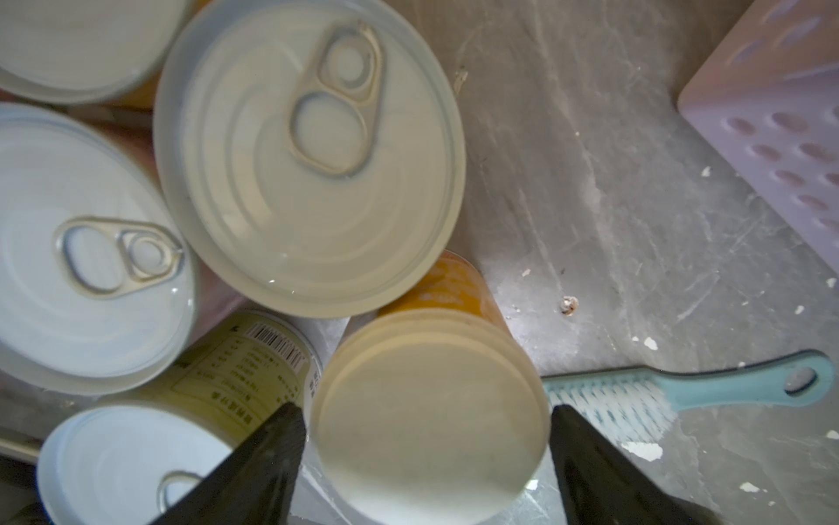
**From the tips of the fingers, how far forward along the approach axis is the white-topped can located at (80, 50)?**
0.017 metres

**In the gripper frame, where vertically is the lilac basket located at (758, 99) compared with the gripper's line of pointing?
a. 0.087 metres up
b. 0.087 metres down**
a. 0.087 metres up

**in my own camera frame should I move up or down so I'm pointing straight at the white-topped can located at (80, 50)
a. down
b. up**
b. up

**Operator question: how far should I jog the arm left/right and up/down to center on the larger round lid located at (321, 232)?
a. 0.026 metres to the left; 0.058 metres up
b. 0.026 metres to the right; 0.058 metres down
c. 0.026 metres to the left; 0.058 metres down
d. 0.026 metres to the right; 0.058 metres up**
a. 0.026 metres to the left; 0.058 metres up

